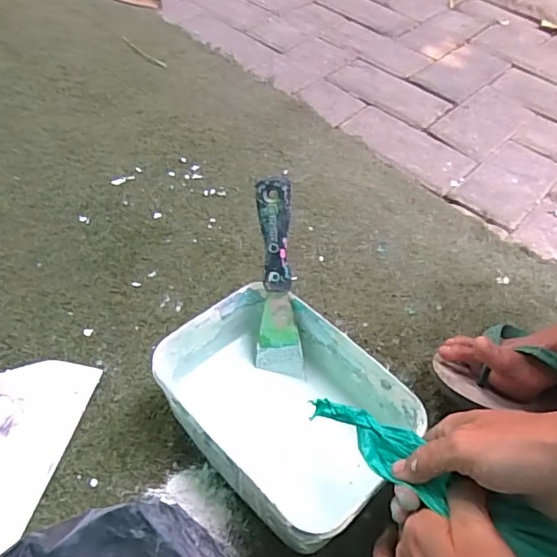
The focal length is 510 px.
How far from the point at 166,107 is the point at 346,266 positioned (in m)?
0.40

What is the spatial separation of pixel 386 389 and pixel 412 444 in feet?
0.29

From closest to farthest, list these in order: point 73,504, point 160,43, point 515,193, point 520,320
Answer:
point 73,504, point 520,320, point 515,193, point 160,43

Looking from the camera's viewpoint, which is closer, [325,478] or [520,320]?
[325,478]

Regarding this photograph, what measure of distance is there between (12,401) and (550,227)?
2.193 ft

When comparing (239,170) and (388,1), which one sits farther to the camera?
(388,1)

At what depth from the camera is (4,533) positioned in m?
0.40

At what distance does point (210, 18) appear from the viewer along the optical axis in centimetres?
101.9

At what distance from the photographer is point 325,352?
46.0cm

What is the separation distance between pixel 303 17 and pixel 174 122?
45.8 cm

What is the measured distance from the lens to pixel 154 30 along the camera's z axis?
0.95 meters

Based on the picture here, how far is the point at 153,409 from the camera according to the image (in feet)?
1.54

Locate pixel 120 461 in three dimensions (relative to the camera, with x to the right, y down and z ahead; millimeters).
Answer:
(-134, 156, 437)

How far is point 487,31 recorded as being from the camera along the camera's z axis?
1033 millimetres

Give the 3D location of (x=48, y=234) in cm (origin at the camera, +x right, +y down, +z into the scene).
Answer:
(-27.1, -5.2, 60.6)

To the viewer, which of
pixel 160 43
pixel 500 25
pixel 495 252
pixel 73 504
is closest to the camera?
pixel 73 504

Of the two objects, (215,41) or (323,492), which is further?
(215,41)

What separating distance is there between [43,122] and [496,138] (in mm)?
698

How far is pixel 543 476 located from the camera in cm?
25.6

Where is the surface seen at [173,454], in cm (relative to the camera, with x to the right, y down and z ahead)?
(-9.1, 15.1, 44.3)

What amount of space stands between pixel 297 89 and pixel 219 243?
38.7 centimetres

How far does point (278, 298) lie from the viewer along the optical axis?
452 millimetres

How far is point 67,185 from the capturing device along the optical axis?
66.0 cm
